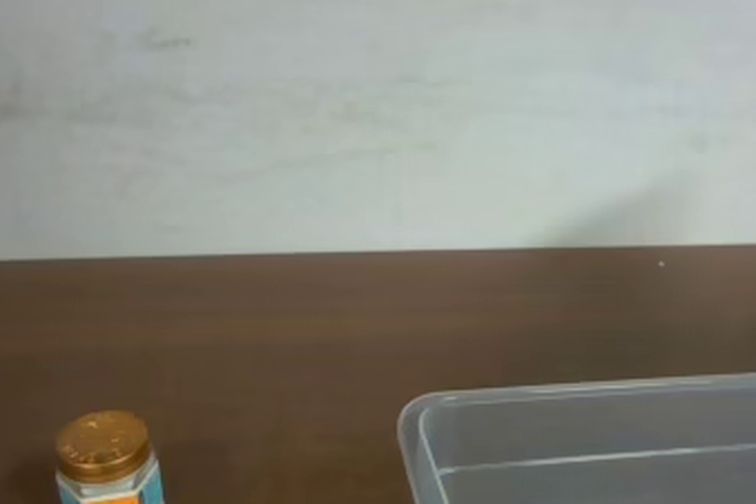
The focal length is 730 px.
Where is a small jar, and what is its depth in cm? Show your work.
Pixel: (110, 476)
Edge pixels: (60, 485), (159, 471)
Size in the image = √((159 - 60)² + (485 - 471)²) = 100 px
Actual size ≈ 4.1 cm
Depth = focal length × actual size / size in the image = 730 × 4.1 / 100 = 29.9 cm
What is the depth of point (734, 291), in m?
0.60
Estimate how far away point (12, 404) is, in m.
0.41
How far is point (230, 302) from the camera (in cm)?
54.0
